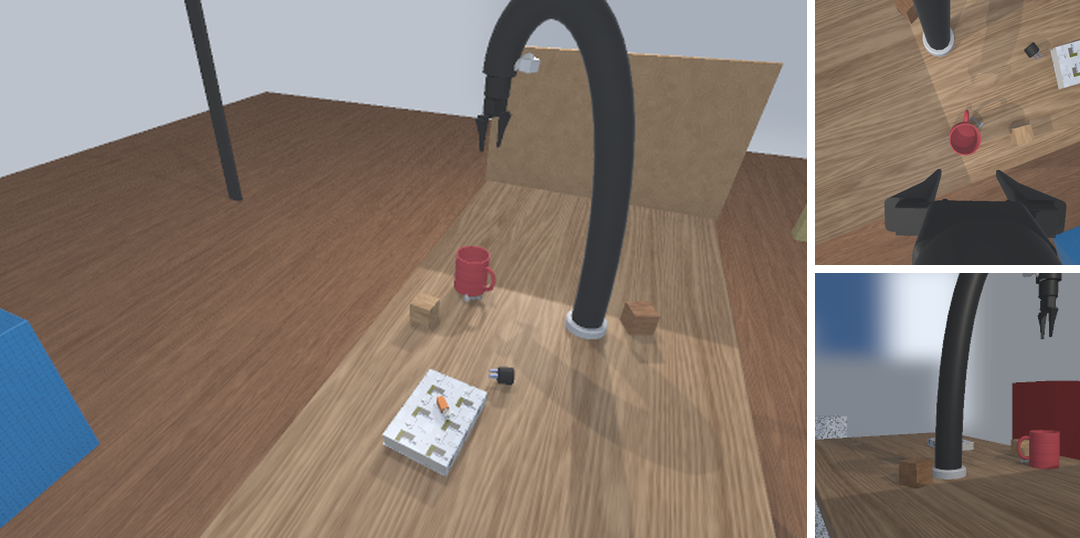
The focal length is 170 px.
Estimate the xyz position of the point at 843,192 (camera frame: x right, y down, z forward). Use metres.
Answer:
(-0.321, 0.188, 0.547)

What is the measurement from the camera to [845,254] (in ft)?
4.894

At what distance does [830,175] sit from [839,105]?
0.216 metres

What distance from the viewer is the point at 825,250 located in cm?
149.2

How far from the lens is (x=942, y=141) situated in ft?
1.715

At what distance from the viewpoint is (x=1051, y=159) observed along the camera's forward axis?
136.5cm

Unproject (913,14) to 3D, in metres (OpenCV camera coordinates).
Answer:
(-0.091, -0.324, 0.466)

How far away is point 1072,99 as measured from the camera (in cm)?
49.8

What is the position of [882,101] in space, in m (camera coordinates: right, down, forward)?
(-0.194, -0.092, 0.516)

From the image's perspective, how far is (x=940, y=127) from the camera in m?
0.519

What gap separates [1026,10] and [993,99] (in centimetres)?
27.8

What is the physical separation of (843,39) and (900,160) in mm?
385

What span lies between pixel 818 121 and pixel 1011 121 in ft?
1.922

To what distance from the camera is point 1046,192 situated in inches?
54.93

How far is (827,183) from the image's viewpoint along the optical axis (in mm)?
545

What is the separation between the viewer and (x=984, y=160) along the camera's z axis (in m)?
0.525
